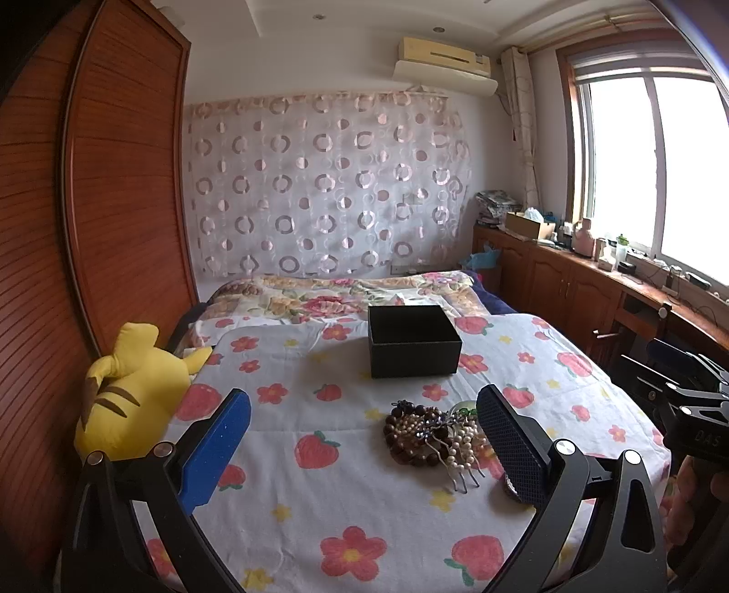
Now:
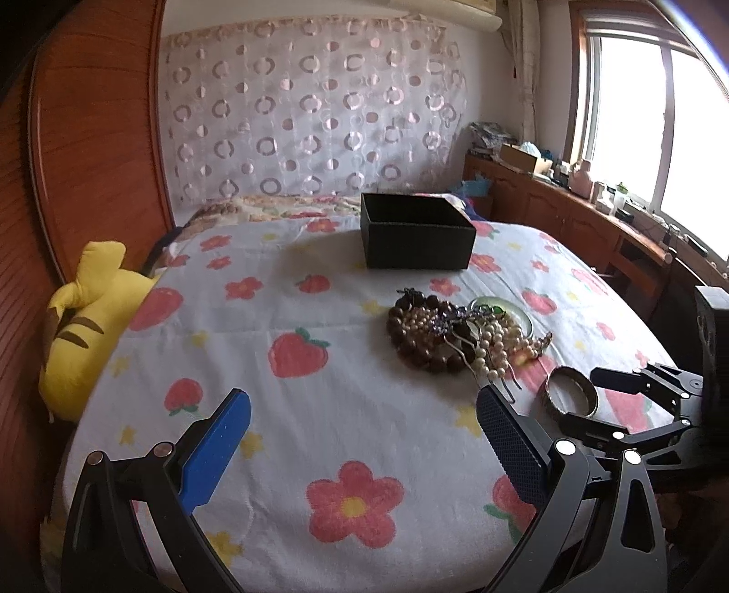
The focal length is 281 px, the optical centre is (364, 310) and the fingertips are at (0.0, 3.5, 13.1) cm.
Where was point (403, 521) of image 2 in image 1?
[385, 565]
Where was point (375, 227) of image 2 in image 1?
[377, 348]
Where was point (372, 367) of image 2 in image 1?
[371, 462]
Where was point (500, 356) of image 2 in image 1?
[468, 453]
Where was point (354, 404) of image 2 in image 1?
[356, 488]
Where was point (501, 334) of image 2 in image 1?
[470, 436]
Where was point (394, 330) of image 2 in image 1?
[388, 435]
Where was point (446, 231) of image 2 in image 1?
[436, 346]
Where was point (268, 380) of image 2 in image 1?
[294, 469]
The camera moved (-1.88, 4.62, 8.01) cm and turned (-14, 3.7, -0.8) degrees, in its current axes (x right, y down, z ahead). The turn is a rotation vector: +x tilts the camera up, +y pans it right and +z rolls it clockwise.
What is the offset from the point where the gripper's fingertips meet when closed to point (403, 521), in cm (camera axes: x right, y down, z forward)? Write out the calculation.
Match in image 1: (385, 565)
Lens distortion: too large to triangulate
Depth by eye ≈ 12.1 cm
Right of the camera ≈ 2.2 cm
Down from the camera ≈ 11.6 cm
Offset = (right, down, depth) - fingertips = (2.2, 11.6, 12.1) - (0.0, 3.5, 13.1) = (2.2, 8.1, -1.0) cm
Between the fingers? no
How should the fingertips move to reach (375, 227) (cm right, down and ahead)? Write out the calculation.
Match in image 1: (377, 348)
Lens distortion: small
With the camera's turn undone = (377, 348) rotated by (14, -3.7, 0.8) degrees = (359, 279)
Parallax in y = 279 - 227 = 52 px
Pixels from centre = 279 - 310 = -31 px
Depth = (focal length × move down - pixels from centre × move ahead) / parallax = (281 × 4.62 - (-31) × 8.01) / 52 = (1298.22 - (-248.31)) / 52 = 1546.53 / 52 = 29.7 cm
Right of the camera ≈ 1.2 cm
Down from the camera ≈ -9.0 cm
Offset = (right, down, depth) - fingertips = (1.2, -9.0, 29.7) - (0.0, 3.5, 13.1) = (1.2, -12.5, 16.6) cm
Between the fingers? no
